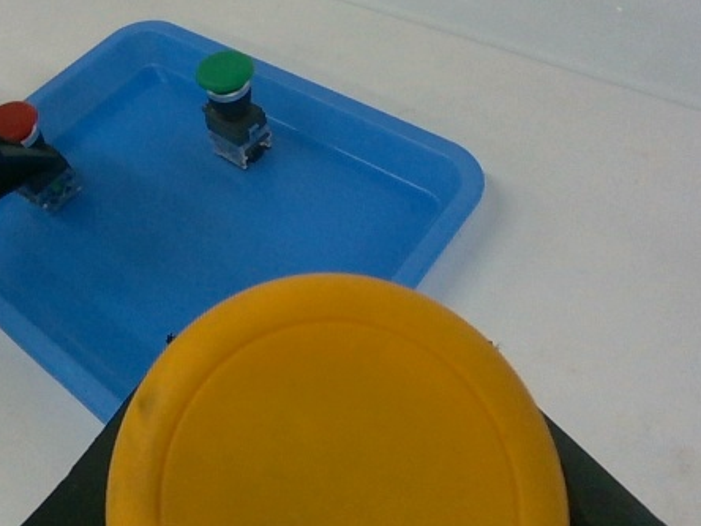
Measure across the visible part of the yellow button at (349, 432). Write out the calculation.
Physical size ≈ 4.4 cm
Edge pixels: (119, 432), (548, 432)
Size in pixels = 548 − 119 = 429 px
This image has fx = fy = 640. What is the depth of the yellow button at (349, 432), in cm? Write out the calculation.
Distance = focal length × physical size ÷ size in pixels = 640 × 4.4 ÷ 429 = 6.6 cm
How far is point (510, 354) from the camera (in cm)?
33.9
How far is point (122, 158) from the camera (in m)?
0.466
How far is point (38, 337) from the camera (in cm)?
35.0
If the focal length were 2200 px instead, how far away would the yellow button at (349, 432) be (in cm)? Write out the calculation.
Distance = focal length × physical size ÷ size in pixels = 2200 × 4.4 ÷ 429 = 22.6 cm
